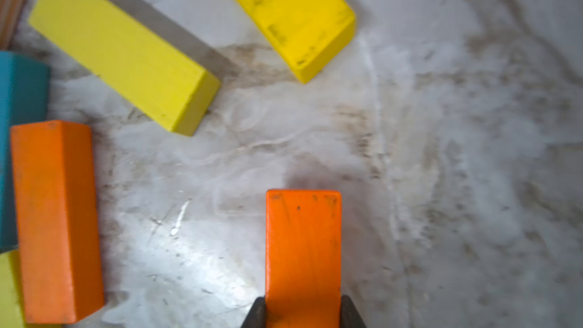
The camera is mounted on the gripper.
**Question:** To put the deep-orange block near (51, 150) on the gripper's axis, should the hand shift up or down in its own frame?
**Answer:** up

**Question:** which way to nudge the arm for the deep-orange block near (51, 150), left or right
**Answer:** left

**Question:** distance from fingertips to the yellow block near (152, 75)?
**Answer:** approximately 11.4cm

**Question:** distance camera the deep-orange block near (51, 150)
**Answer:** approximately 10.5cm

